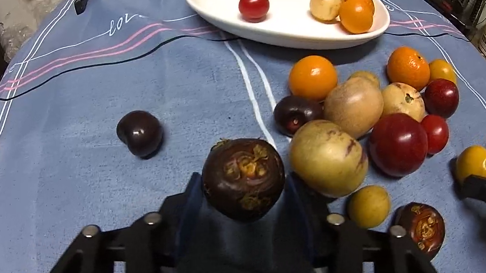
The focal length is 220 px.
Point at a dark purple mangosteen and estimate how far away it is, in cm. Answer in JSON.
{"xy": [243, 179], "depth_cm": 10.1}
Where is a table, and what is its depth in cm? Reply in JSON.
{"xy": [83, 95], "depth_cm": 16.1}
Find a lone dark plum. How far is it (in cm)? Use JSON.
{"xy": [140, 133], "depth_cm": 12.2}
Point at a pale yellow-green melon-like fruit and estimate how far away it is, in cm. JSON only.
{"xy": [326, 157], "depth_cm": 9.1}
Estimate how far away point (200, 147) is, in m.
0.14
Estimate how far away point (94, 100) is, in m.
0.16
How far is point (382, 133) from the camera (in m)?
0.11
